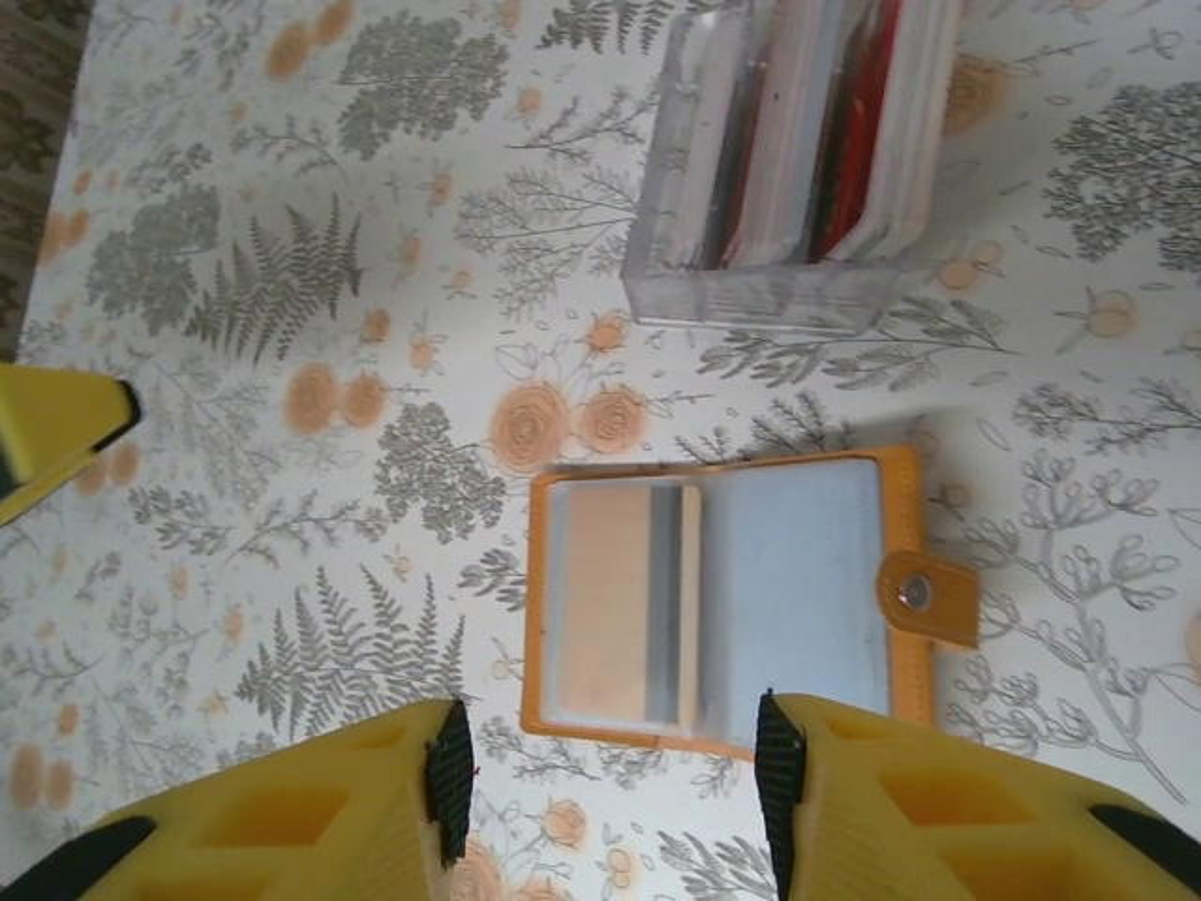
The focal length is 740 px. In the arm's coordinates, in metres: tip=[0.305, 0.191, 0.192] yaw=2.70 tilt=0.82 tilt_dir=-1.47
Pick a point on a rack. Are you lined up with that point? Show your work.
Rack: at (798, 169)
Where the gripper would land, going straight down: (856, 664)
Offset right in the image: about 0.006 m (as if seen from straight overhead; perspective puts the point's pixel left of the landing spot)
Offset up in the image: about 0.141 m
Image right, in the arm's axes = (cos(yaw), sin(yaw)) = (cos(2.70), sin(2.70)) = (-0.904, 0.427)
Image up, in the arm's axes = (-sin(yaw), cos(yaw)) = (-0.427, -0.904)
Move = offset right * image right + offset up * image up = 0.006 * (-0.904, 0.427) + 0.141 * (-0.427, -0.904) = (-0.066, -0.125) m
New position = tip + move = (0.305, 0.191) + (-0.066, -0.125) = (0.239, 0.066) m
Length of the move = sqrt((-0.066)^2 + (-0.125)^2) = 0.141 m
Lined up (within 0.02 m)? 0.141 >= 0.02, so no
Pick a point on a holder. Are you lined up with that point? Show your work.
Holder: at (723, 601)
Where the gripper would land, going straight down: (856, 664)
Offset right in the image: about -0.047 m
Offset up in the image: about 0.021 m
Image right, in the arm's axes = (cos(yaw), sin(yaw)) = (cos(2.70), sin(2.70)) = (-0.904, 0.427)
Image up, in the arm's axes = (-sin(yaw), cos(yaw)) = (-0.427, -0.904)
Move = offset right * image right + offset up * image up = -0.047 * (-0.904, 0.427) + 0.021 * (-0.427, -0.904) = (0.034, -0.039) m
New position = tip + move = (0.305, 0.191) + (0.034, -0.039) = (0.339, 0.152) m
Length of the move = sqrt(0.034^2 + (-0.039)^2) = 0.052 m
Lined up (within 0.02 m)? 0.052 >= 0.02, so no
